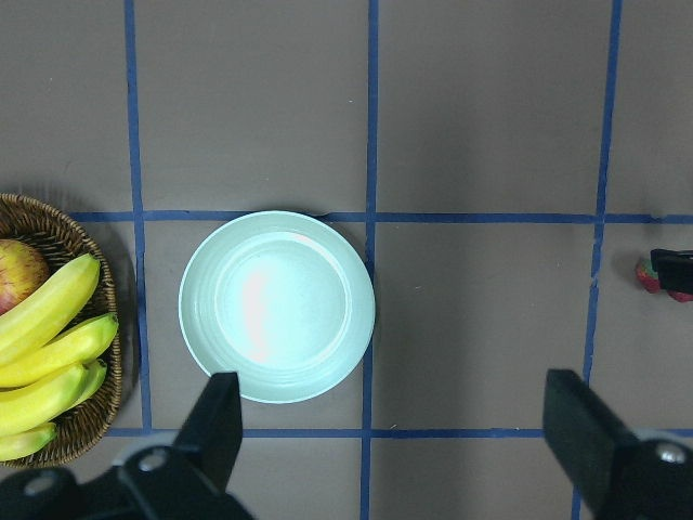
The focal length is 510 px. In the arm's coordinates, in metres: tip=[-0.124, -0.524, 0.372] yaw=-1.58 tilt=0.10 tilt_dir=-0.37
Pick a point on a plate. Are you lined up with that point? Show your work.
Plate: pixel (277, 300)
Going straight down, the gripper lands at: (361, 256)
Offset right in the picture ≈ -0.088 m
Offset up in the picture ≈ -0.045 m
Picture right, in the arm's axes = (cos(yaw), sin(yaw)) = (cos(-1.58), sin(-1.58)) = (-0.009, -1.000)
Picture up, in the arm's axes = (-sin(yaw), cos(yaw)) = (1.000, -0.009)
Move = offset right · picture right + offset up · picture up = -0.088 · (-0.009, -1.000) + (-0.045) · (1.000, -0.009) = (-0.044, 0.088) m
New position = tip + move = (-0.124, -0.524) + (-0.044, 0.088) = (-0.168, -0.436) m
Length of the move = √((-0.044)² + 0.088²) = 0.098 m
Lined up (within 0.02 m)? 0.098 ≥ 0.02, so no
